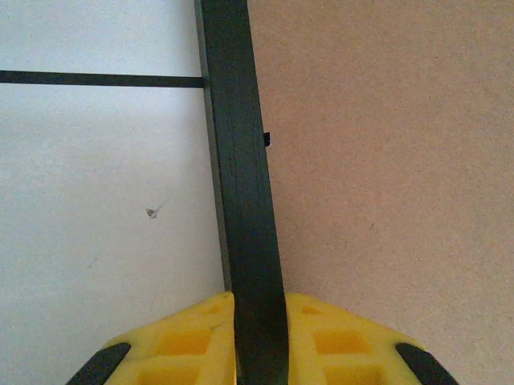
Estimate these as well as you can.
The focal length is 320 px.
[INFO] Wrist image vertical direction from the tool axis for the black frame bar at (252, 273): up
[INFO] side shift to align with the black frame bar at (252, 273) (millimeters): 2 to the left
